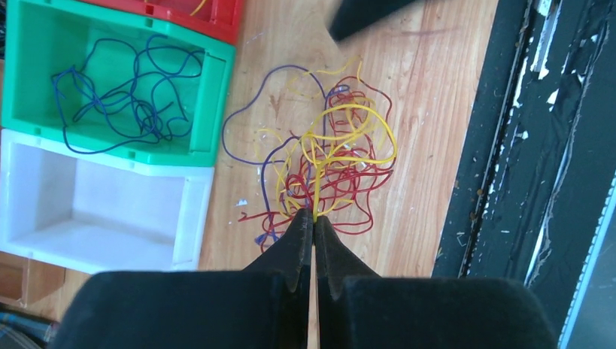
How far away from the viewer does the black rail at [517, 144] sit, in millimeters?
333 mm
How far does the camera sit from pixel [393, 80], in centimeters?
33.3 cm
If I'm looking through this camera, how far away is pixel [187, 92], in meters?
0.351 m
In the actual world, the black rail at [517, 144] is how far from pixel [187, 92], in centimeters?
35.3 cm
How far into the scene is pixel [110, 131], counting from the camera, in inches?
13.0 in
